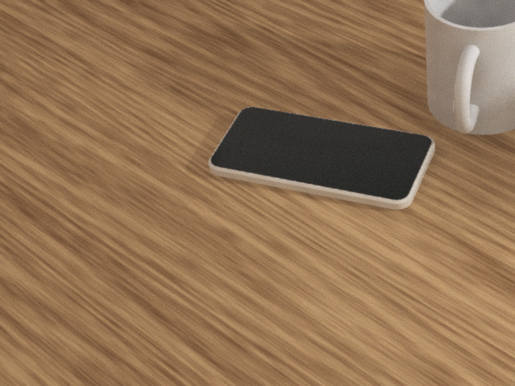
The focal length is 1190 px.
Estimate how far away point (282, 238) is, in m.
0.752
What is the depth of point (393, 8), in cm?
92.3
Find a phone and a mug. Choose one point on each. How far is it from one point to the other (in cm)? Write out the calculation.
Phone: pixel (323, 157), depth ≈ 79.2 cm
Mug: pixel (471, 64), depth ≈ 74.0 cm
Gap across the image ≈ 10.5 cm
Depth gap = 79.2 − 74.0 = 5.2 cm
Distance = √(gap across the image² + depth gap²) = √(10.5² + 5.2²) = 11.7 cm
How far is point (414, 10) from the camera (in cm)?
91.7
